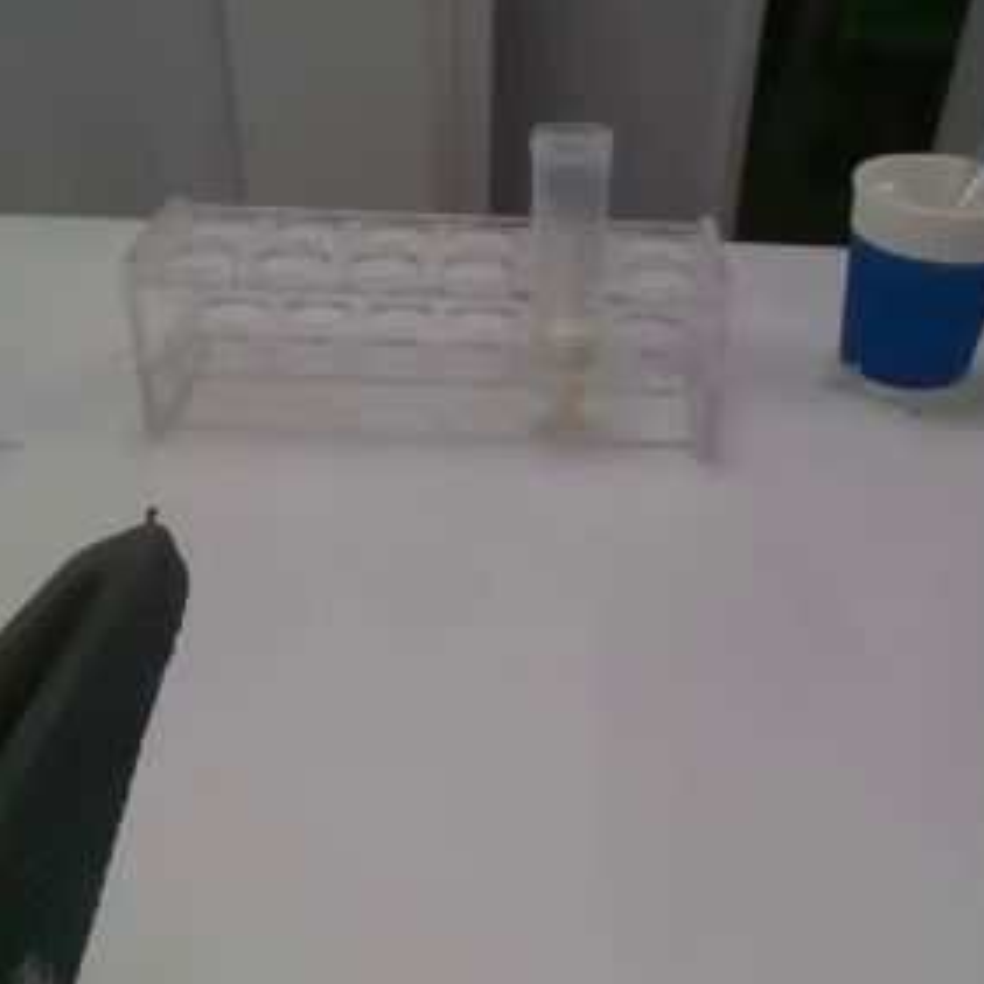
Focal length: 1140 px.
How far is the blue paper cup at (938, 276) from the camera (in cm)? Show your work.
True size ≈ 10.2 cm
Edge pixels: (929, 386), (950, 156)
Size in the image = √((950 - 929)² + (386 - 156)²) = 231 px
Distance from the camera = focal length · true size / size in the image = 1140 · 10.2 / 231 = 50.3 cm
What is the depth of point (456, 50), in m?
1.021
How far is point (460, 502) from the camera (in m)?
0.446
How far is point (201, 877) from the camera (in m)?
0.305
